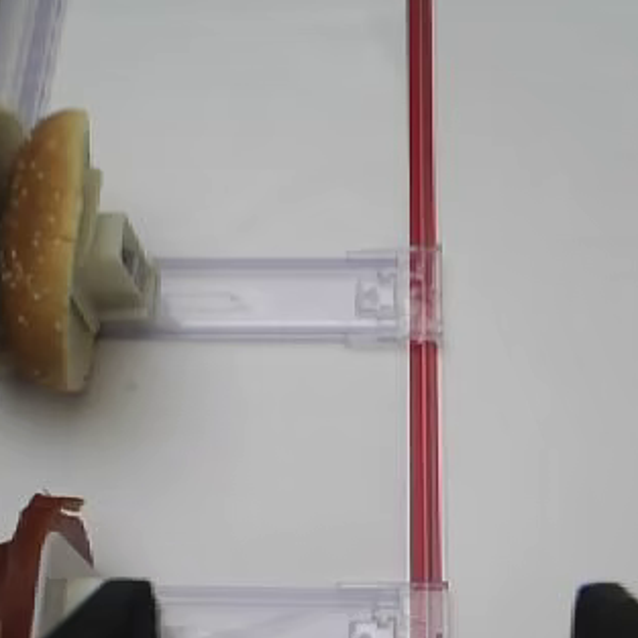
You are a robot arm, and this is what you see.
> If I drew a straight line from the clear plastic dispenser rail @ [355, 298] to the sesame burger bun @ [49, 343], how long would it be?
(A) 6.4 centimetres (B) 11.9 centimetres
B
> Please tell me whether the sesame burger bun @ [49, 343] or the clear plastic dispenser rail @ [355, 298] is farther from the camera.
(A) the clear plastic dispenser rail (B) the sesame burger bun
A
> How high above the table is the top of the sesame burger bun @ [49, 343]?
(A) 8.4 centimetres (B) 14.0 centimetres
A
